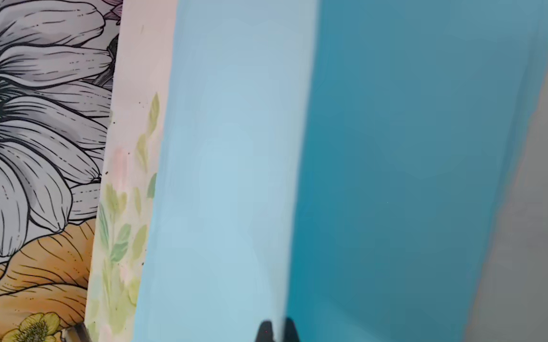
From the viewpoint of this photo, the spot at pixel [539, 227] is 9 centimetres away.
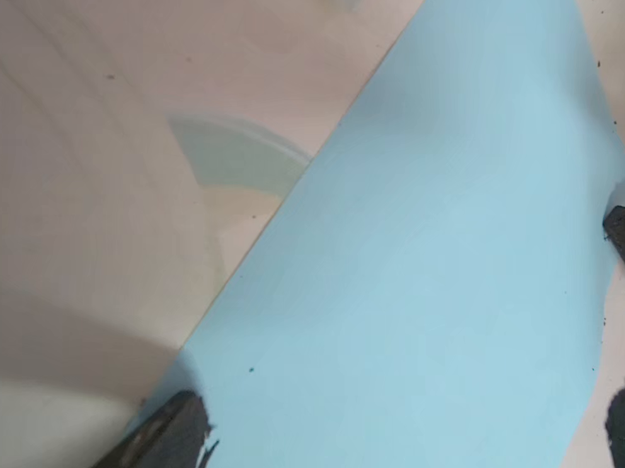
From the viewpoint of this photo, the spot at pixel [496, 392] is 18 centimetres away.
